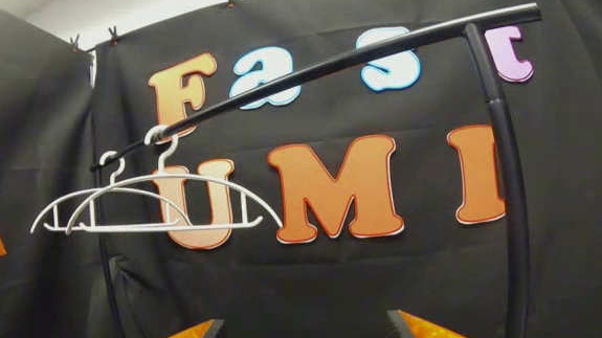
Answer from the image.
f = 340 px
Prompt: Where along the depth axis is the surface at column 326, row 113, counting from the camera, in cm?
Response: about 101.8cm

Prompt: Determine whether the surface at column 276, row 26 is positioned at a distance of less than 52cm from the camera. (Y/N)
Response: N

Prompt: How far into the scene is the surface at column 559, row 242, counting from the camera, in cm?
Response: about 80.6cm

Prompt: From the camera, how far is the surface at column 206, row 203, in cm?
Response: about 110.2cm

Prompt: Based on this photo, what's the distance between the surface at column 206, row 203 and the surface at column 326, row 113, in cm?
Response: about 52.3cm

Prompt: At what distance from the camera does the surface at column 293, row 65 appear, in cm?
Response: about 105.9cm

